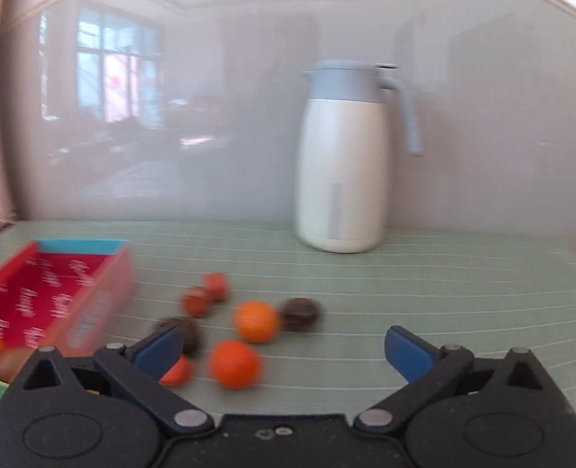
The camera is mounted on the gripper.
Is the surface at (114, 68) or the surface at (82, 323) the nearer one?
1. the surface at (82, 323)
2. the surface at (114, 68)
1
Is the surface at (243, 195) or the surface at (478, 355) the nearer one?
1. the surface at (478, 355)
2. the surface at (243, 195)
1
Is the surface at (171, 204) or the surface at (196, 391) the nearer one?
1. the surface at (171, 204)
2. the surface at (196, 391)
2
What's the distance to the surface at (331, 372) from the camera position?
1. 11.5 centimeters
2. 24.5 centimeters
2
